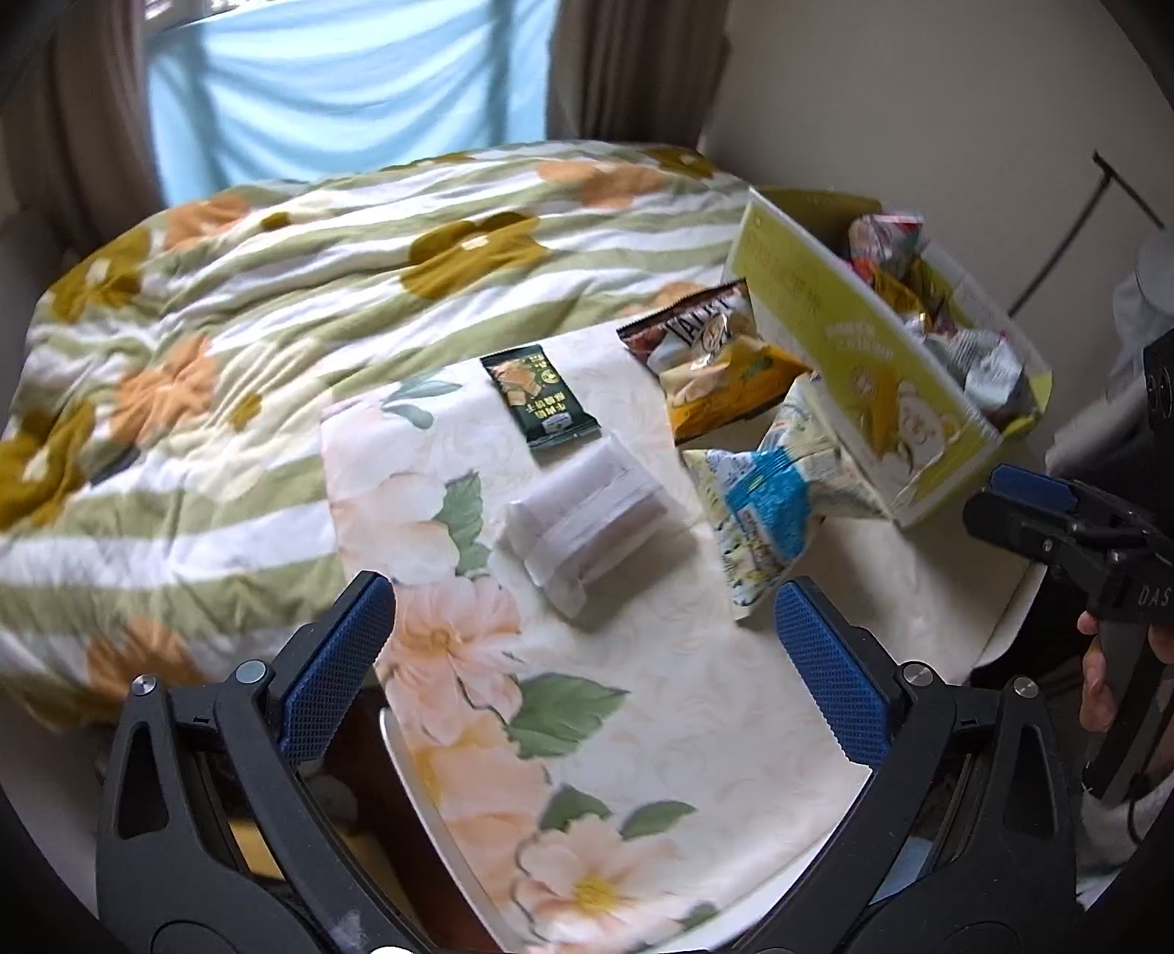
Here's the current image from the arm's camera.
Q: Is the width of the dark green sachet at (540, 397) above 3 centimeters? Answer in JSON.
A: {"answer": true}
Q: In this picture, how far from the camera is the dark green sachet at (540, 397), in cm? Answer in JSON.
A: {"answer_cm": 32.8}
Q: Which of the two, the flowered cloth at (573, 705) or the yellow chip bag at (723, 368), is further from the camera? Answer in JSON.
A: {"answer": "yellow chip bag"}
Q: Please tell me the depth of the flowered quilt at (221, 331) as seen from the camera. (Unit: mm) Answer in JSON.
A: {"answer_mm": 591}
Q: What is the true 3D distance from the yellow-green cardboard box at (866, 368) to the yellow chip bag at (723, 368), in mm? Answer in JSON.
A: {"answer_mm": 119}
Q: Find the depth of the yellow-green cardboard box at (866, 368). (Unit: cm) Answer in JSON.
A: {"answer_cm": 29.5}
